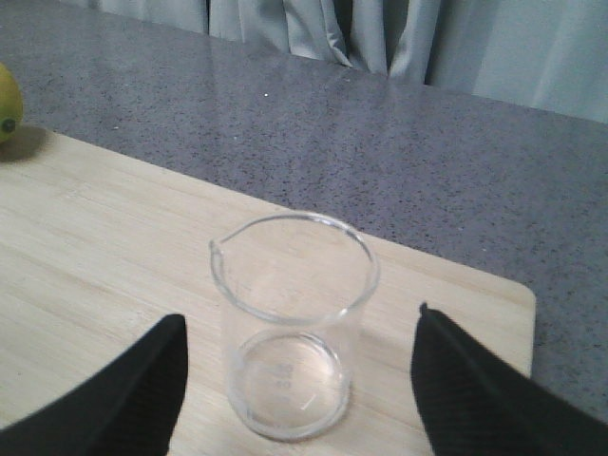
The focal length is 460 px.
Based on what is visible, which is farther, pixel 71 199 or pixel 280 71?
pixel 280 71

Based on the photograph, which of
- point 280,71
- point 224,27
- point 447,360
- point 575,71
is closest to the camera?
point 447,360

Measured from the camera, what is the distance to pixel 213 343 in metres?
0.184

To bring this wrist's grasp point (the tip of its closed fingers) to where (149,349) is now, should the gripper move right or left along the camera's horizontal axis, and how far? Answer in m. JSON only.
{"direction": "left", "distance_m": 0.032}

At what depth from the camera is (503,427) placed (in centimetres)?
7.2

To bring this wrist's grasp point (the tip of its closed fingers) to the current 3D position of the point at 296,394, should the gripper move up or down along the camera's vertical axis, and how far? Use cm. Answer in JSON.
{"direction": "down", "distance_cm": 2.9}

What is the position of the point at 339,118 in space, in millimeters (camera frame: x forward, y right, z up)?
(420, 29, 90)

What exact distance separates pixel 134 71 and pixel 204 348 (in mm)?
379

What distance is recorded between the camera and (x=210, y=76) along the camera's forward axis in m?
0.481

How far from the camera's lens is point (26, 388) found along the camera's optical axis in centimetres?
16.3

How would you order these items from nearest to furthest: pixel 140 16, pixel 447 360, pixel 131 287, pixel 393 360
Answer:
1. pixel 447 360
2. pixel 393 360
3. pixel 131 287
4. pixel 140 16

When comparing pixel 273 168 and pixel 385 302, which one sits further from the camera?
pixel 273 168

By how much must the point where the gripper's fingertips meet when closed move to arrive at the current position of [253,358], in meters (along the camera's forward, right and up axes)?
(0.038, -0.019, -0.015)

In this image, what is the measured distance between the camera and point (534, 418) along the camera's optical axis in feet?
0.231

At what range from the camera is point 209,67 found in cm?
50.3

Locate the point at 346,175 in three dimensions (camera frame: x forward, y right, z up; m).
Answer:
(0.336, 0.028, 0.031)

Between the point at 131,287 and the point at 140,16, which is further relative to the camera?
the point at 140,16

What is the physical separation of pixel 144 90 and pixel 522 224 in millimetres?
342

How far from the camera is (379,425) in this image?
0.528 ft

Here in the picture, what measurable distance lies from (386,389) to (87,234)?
0.160m

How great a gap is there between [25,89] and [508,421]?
18.41 inches

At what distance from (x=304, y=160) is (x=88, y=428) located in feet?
0.964

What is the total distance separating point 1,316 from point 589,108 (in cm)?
50.9

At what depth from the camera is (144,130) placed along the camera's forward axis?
37.0cm

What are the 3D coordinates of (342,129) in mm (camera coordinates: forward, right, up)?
(401, 30, 76)

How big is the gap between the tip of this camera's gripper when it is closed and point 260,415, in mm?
54

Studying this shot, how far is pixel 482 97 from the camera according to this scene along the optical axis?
0.494 metres
